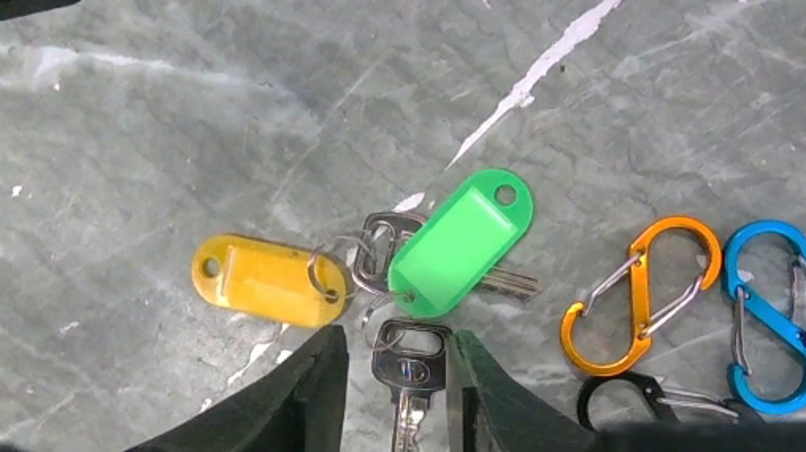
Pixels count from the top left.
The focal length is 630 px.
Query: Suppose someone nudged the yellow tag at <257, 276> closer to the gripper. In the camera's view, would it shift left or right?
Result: right
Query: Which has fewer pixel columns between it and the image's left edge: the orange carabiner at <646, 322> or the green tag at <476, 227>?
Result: the green tag
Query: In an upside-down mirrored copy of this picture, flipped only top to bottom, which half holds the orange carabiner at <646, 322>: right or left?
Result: right
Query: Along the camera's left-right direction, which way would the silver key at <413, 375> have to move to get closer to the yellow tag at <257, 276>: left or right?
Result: left
